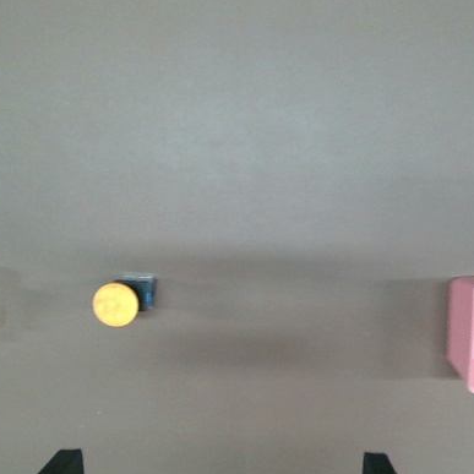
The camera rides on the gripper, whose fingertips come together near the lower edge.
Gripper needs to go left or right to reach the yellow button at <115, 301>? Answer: Left, as far as I can tell.
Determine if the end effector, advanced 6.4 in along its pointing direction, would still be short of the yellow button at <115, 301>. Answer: Yes.
